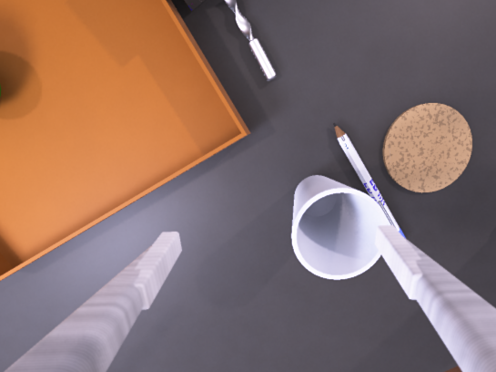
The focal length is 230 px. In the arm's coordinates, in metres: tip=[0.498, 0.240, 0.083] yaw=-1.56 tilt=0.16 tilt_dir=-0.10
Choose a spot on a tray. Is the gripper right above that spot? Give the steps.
Tray: pixel (89, 94)
Going straight down, the gripper lands at: (275, 175)
Gap right in the image ≈ -0.170 m
Gap up in the image ≈ 0.083 m
Image right, in the arm's axes = (cos(yaw), sin(yaw)) = (cos(-1.56), sin(-1.56)) = (0.011, -1.000)
Image up, in the arm's axes = (-sin(yaw), cos(yaw)) = (1.000, 0.011)
Move = gap right * image right + gap up * image up = -0.170 * (0.011, -1.000) + 0.083 * (1.000, 0.011) = (0.081, 0.171) m
Goal = tip + move = (0.498, 0.240) + (0.081, 0.171) = (0.579, 0.411) m
Distance to move = sqrt(0.081^2 + 0.171^2) = 0.189 m
Lined up (within 0.02 m)? 0.189 >= 0.02, so no
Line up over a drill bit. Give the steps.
Drill bit: pixel (248, 33)
Going straight down, the gripper lands at: (275, 175)
Gap right in the image ≈ -0.021 m
Gap up in the image ≈ 0.132 m
Image right, in the arm's axes = (cos(yaw), sin(yaw)) = (cos(-1.56), sin(-1.56)) = (0.011, -1.000)
Image up, in the arm's axes = (-sin(yaw), cos(yaw)) = (1.000, 0.011)
Move = gap right * image right + gap up * image up = -0.021 * (0.011, -1.000) + 0.132 * (1.000, 0.011) = (0.132, 0.022) m
Goal = tip + move = (0.498, 0.240) + (0.132, 0.022) = (0.630, 0.262) m
Distance to move = sqrt(0.132^2 + 0.022^2) = 0.134 m
Lined up before moving (within 0.02 m)? 0.134 >= 0.02, so no
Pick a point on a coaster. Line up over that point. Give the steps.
Coaster: pixel (427, 147)
Going straight down, the gripper lands at: (275, 175)
Gap right in the image ≈ 0.155 m
Gap up in the image ≈ 0.025 m
Image right, in the arm's axes = (cos(yaw), sin(yaw)) = (cos(-1.56), sin(-1.56)) = (0.011, -1.000)
Image up, in the arm's axes = (-sin(yaw), cos(yaw)) = (1.000, 0.011)
Move = gap right * image right + gap up * image up = 0.155 * (0.011, -1.000) + 0.025 * (1.000, 0.011) = (0.027, -0.155) m
Goal = tip + move = (0.498, 0.240) + (0.027, -0.155) = (0.525, 0.085) m
Distance to move = sqrt(0.027^2 + (-0.155)^2) = 0.157 m
Lined up before moving (within 0.02 m)? 0.157 >= 0.02, so no
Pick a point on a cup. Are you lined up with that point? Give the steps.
Cup: pixel (335, 228)
Going straight down, the gripper lands at: (275, 175)
Gap right in the image ≈ 0.055 m
Gap up in the image ≈ -0.045 m
Image right, in the arm's axes = (cos(yaw), sin(yaw)) = (cos(-1.56), sin(-1.56)) = (0.011, -1.000)
Image up, in the arm's axes = (-sin(yaw), cos(yaw)) = (1.000, 0.011)
Move = gap right * image right + gap up * image up = 0.055 * (0.011, -1.000) + (-0.045) * (1.000, 0.011) = (-0.044, -0.055) m
Goal = tip + move = (0.498, 0.240) + (-0.044, -0.055) = (0.454, 0.185) m
Distance to move = sqrt((-0.044)^2 + (-0.055)^2) = 0.070 m
Lined up (within 0.02 m)? 0.070 >= 0.02, so no
